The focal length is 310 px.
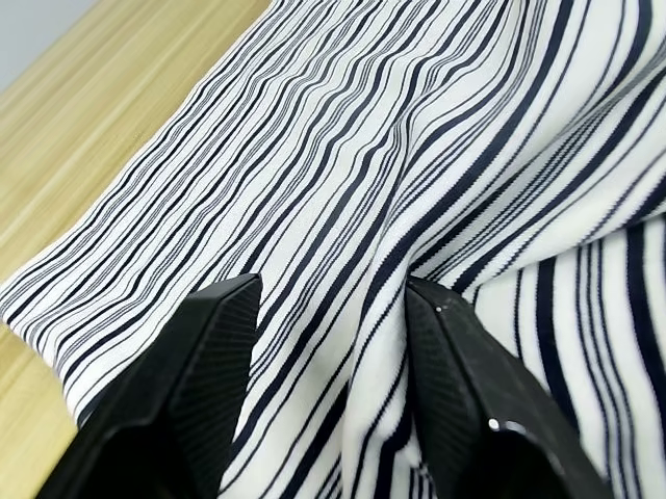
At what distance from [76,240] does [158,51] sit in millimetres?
220

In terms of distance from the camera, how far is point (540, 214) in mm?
87

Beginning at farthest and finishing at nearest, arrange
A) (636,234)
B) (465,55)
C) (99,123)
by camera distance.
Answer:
1. (99,123)
2. (465,55)
3. (636,234)

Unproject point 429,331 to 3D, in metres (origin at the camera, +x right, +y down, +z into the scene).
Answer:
(0.020, 0.014, 0.069)

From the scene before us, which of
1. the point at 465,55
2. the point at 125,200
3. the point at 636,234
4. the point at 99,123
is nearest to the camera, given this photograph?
the point at 636,234

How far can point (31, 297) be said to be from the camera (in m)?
0.180

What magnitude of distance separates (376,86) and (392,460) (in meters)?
0.168

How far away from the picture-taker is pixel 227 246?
0.500 ft

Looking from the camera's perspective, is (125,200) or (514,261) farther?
(125,200)

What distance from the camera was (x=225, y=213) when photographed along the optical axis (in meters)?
0.164

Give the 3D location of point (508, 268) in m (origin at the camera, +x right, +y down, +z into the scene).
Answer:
(0.048, 0.000, 0.089)

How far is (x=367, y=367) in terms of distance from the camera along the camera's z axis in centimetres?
8.0

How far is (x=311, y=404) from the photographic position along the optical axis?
0.338 feet

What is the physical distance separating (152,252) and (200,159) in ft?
0.212

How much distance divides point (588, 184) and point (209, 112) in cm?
21.9

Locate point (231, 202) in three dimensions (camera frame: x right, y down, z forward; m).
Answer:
(-0.055, -0.034, 0.166)

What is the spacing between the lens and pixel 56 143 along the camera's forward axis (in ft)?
0.947

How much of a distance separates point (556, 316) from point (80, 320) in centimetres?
20.2

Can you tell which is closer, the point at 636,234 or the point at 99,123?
the point at 636,234

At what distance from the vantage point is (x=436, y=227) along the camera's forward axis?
9.0cm

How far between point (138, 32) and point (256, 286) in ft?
1.398

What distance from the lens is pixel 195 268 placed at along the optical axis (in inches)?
6.03

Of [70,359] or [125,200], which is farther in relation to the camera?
[125,200]
